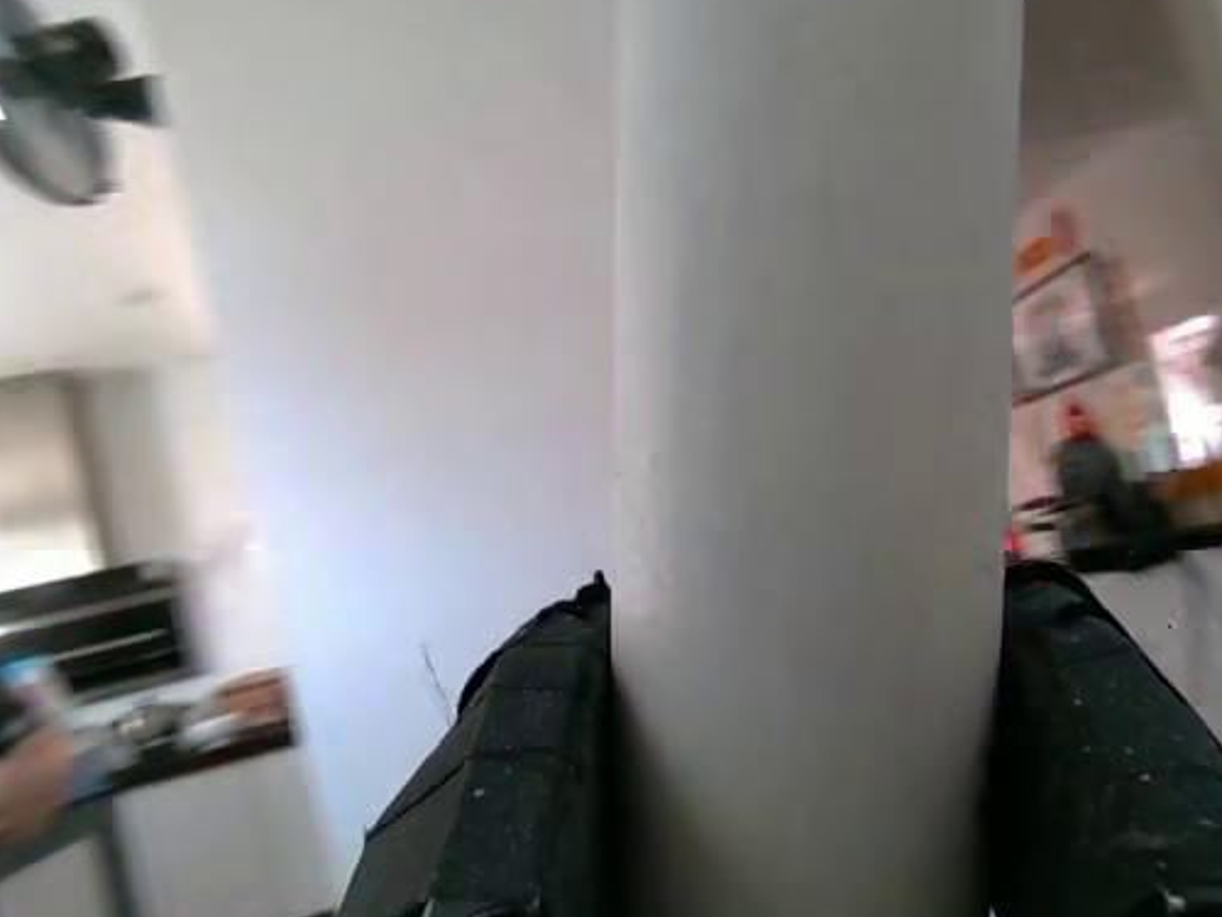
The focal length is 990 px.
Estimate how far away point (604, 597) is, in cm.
9.2
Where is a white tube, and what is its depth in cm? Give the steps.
Pixel: (822, 72)
Opposite edges: (618, 507), (1002, 513)
Apparent size = sqrt((1002 - 618)**2 + (513 - 507)**2) = 384 px
Physical size ~ 2.9 cm
Depth = focal length * physical size / apparent size = 990 * 2.9 / 384 = 7.5 cm
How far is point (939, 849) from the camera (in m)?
0.074
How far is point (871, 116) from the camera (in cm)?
6.8
